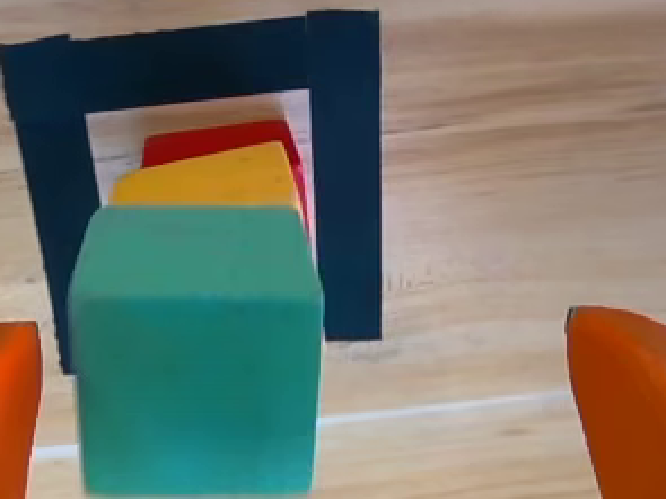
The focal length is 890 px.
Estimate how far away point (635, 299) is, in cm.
28.6
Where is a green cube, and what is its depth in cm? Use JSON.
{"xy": [195, 303], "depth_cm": 14.1}
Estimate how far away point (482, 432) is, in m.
0.306
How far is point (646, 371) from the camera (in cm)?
11.0
